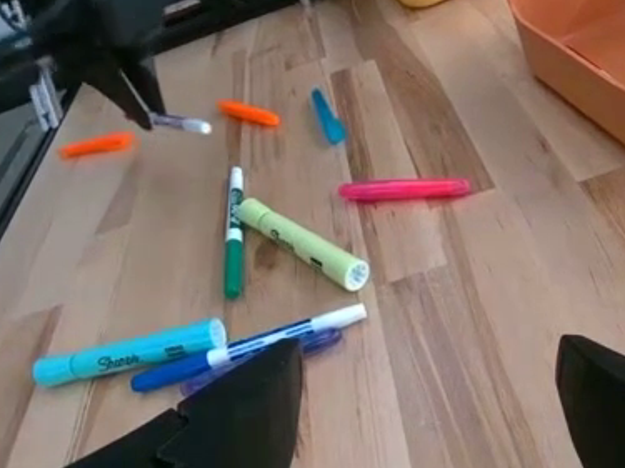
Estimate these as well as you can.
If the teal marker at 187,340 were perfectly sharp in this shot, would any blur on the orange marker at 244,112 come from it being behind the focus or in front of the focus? Behind the focus.
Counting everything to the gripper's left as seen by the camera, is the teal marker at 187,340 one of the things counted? Yes.
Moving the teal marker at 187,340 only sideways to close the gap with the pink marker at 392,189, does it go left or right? Right.
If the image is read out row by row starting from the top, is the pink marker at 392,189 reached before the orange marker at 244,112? No.
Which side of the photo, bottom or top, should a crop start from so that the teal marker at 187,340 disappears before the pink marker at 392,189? Bottom.
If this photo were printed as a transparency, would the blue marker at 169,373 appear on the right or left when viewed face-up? Left.
